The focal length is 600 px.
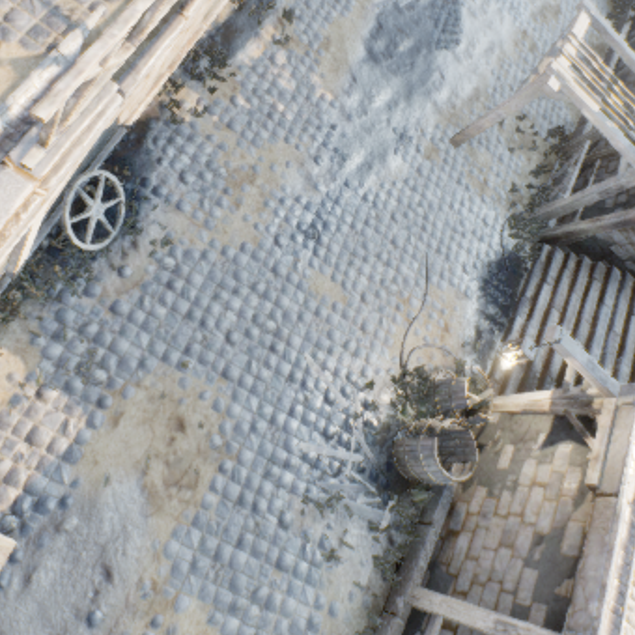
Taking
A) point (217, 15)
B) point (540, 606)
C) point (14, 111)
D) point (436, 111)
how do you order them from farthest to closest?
point (436, 111) > point (217, 15) > point (540, 606) > point (14, 111)

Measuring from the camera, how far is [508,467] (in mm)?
10558

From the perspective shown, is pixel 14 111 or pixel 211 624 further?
pixel 211 624

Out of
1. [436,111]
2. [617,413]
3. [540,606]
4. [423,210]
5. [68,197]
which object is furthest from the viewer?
[436,111]

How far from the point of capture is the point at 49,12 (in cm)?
590

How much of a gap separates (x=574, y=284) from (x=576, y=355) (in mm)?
4702

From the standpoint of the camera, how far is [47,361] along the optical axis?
841 centimetres

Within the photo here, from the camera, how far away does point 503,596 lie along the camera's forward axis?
363 inches

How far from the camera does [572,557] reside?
8.90 meters

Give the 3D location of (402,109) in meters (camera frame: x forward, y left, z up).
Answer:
(13.01, -1.94, 4.78)

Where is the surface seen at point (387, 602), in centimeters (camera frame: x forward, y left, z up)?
(1027, -108, -426)

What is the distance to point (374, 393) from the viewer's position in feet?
36.2

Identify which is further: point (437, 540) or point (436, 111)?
point (436, 111)

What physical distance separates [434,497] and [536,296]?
204 inches

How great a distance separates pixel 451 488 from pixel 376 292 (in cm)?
359

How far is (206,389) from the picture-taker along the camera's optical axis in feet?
31.1

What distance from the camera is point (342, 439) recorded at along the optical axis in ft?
34.5

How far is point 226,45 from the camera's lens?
10929 millimetres

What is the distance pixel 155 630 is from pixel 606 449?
262 inches

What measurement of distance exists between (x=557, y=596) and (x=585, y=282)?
723 centimetres

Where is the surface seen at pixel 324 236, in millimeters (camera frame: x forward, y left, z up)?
(11175, -121, 1594)

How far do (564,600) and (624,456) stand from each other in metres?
2.06

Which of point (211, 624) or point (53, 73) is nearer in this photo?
point (53, 73)
